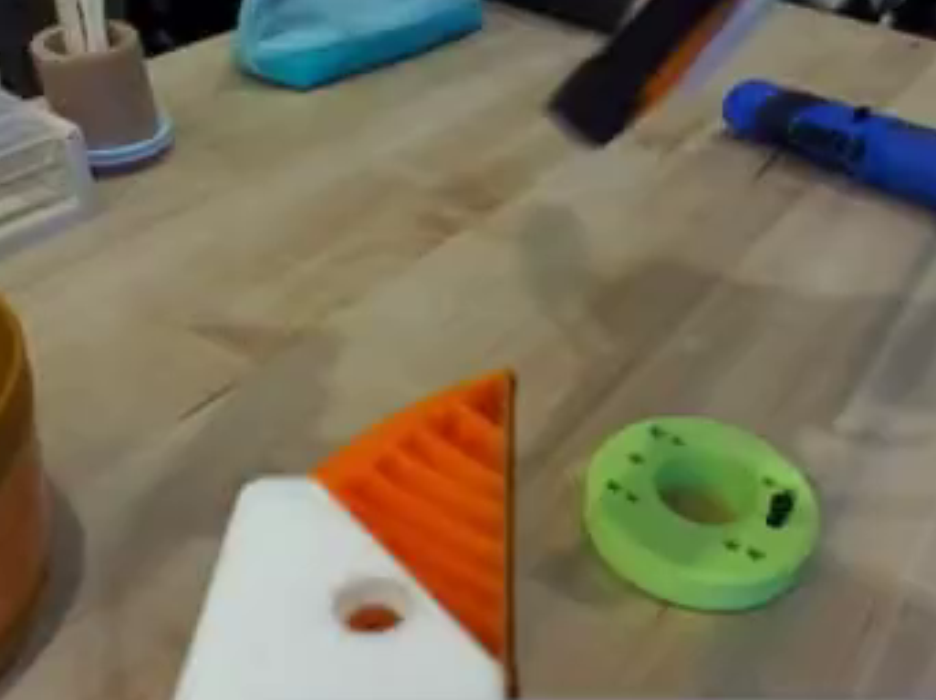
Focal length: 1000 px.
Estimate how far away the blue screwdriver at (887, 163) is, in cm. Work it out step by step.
Real span ≈ 4.4 cm
Endpoints: (879, 190), (902, 120)
Span in the image = √((902 − 879)² + (190 − 120)²) = 74 px
Depth = focal length × real span / span in the image = 1000 × 4.4 / 74 = 59.5 cm
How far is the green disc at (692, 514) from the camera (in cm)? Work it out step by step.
Real span ≈ 8.7 cm
Endpoints: (587, 514), (816, 514)
Span in the image = 816 − 587 = 229 px
Depth = focal length × real span / span in the image = 1000 × 8.7 / 229 = 38.0 cm
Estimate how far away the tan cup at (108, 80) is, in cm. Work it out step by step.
Real span ≈ 5.5 cm
Endpoints: (48, 96), (146, 71)
Span in the image = √((146 − 48)² + (96 − 71)²) = 101 px
Depth = focal length × real span / span in the image = 1000 × 5.5 / 101 = 54.5 cm
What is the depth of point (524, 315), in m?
0.500
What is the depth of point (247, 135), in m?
0.636
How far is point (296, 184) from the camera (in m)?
0.589
